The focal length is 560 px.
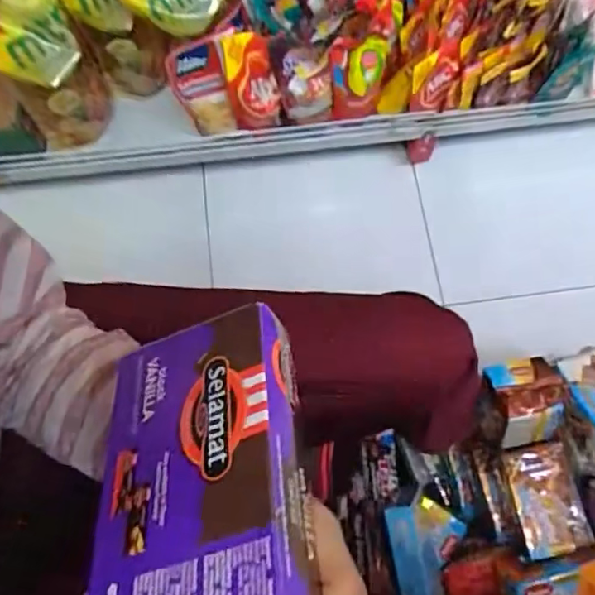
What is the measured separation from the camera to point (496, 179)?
1049mm

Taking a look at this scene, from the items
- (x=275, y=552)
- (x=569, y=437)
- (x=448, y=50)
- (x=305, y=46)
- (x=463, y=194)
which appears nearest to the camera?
(x=275, y=552)

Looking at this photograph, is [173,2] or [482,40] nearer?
[173,2]

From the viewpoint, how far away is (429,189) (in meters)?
1.120

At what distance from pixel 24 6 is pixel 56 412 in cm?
61.8

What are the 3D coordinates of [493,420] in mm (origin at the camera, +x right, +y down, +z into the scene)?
(236, 147, 673)

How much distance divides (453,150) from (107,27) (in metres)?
0.630

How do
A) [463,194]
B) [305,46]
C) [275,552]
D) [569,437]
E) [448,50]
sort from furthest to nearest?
[463,194] → [448,50] → [305,46] → [569,437] → [275,552]

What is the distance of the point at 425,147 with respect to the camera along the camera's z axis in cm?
98.5

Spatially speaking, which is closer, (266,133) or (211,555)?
(211,555)

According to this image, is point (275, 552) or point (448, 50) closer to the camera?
point (275, 552)

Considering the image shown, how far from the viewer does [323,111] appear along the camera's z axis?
88.1 cm

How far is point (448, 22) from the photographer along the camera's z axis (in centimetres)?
90.5

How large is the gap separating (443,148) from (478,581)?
73.0 cm

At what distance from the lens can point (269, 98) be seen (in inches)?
33.47

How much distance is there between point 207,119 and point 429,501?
0.634 m

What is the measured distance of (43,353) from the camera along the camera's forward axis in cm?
36.5

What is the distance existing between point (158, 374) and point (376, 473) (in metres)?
0.498

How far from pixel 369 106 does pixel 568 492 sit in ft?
2.030

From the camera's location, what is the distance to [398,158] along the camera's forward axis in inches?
40.49

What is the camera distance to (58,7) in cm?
73.6

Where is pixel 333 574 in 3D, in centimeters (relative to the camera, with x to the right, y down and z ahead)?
(1.4, 10.4, 21.5)

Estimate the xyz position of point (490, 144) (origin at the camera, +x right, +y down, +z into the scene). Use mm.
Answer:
(364, -290, 1035)
